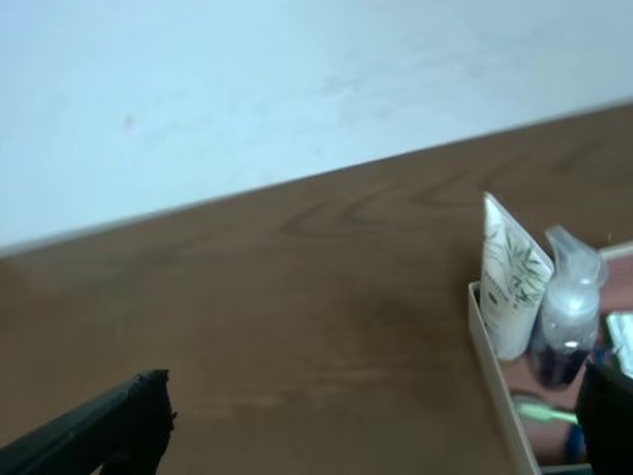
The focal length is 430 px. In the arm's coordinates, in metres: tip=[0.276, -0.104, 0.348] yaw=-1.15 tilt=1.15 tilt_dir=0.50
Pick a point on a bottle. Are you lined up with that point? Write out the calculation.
Bottle: pixel (563, 338)
Where the gripper would land if lowered straight down: below the image
Error right in the image ≈ 0.125 m
Error up in the image ≈ 0.126 m
Image right, in the arm's axes = (cos(yaw), sin(yaw)) = (cos(-1.15), sin(-1.15)) = (0.408, -0.913)
Image up, in the arm's axes = (-sin(yaw), cos(yaw)) = (0.913, 0.408)
Move = error right · image right + error up · image up = 0.125 · (0.408, -0.913) + 0.126 · (0.913, 0.408) = (0.166, -0.063) m
New position = tip + move = (0.276, -0.104) + (0.166, -0.063) = (0.442, -0.167) m
Length of the move = √(0.166² + (-0.063)²) = 0.178 m
Lined up (within 0.02 m)? 0.178 ≥ 0.02, so no
